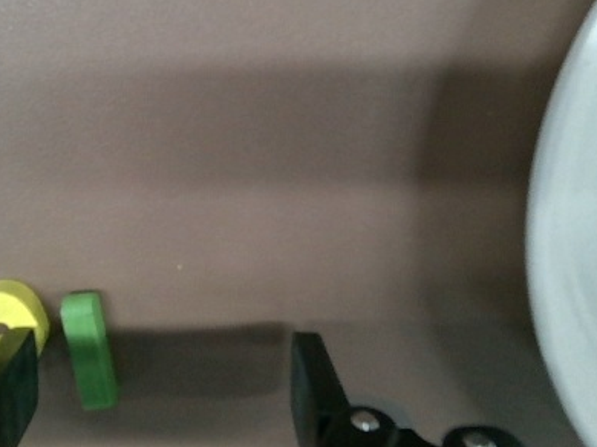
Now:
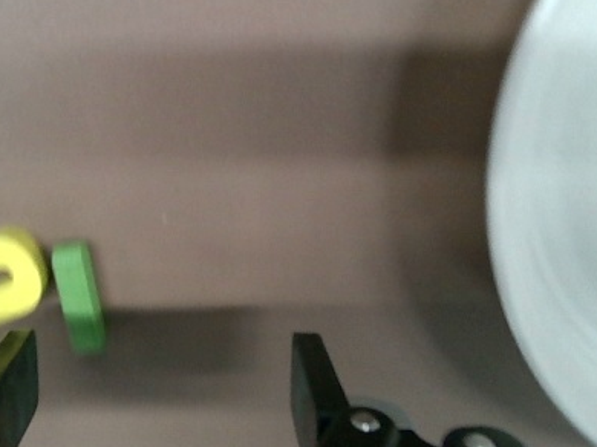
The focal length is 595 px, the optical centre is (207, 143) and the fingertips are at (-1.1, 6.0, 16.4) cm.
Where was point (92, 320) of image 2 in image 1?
[102, 372]
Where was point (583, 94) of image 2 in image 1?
out of view
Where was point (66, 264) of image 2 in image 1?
[75, 315]
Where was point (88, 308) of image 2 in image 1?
[98, 358]
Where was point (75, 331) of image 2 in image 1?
[84, 387]
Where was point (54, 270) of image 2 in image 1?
[62, 321]
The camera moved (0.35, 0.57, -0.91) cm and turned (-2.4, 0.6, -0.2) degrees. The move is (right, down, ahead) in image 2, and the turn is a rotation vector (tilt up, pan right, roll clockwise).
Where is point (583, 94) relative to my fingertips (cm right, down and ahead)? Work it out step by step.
Match in image 1: out of view, so can't triangulate
Depth ≈ 14.7 cm
Right of the camera = (x − centre x) × depth / focal length = (583 − 207) × 14.7 / 595 = 9.3 cm
Down from the camera = (y − centre y) × depth / focal length = (94 − 143) × 14.7 / 595 = -1.2 cm
From the fingertips = (right, down, depth) − fingertips = (9.3, -1.2, 14.7) − (-1.1, 6.0, 16.4) = (10.4, -7.2, -1.7) cm
Between the fingers? no
